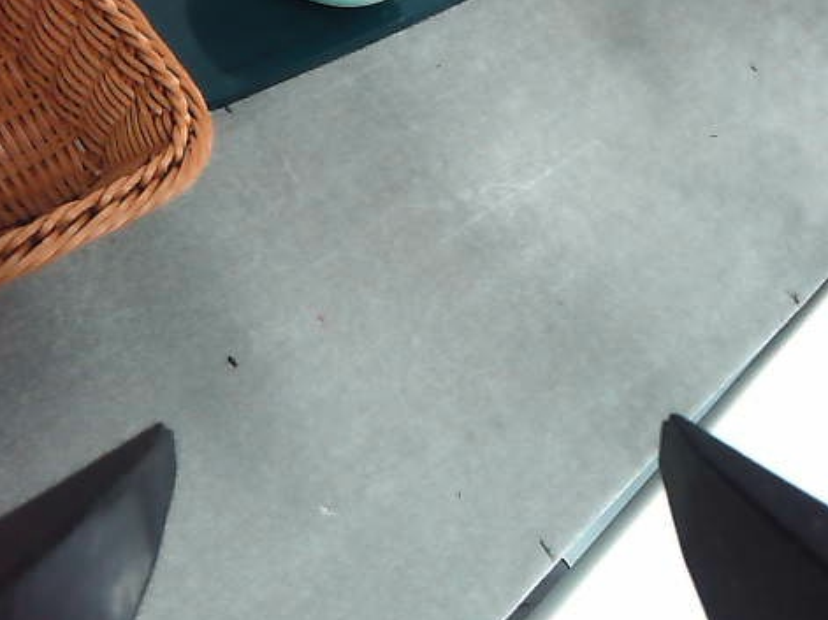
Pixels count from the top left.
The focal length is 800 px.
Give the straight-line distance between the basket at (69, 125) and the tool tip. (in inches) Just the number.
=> 10.8
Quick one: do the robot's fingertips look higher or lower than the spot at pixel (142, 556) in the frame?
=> higher
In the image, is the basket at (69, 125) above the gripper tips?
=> yes
